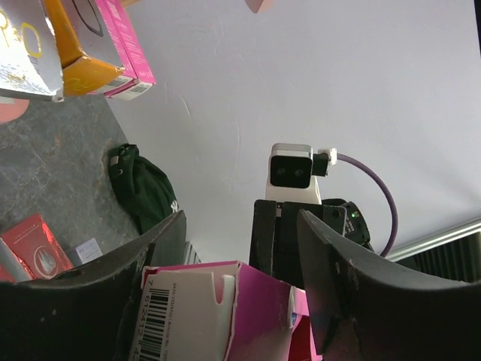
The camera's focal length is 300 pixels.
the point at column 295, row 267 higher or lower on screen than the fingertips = lower
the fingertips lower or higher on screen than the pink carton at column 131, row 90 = lower
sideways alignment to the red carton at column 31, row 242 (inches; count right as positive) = -8.4
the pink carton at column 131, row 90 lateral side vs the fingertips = left
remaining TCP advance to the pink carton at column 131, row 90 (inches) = 4.7
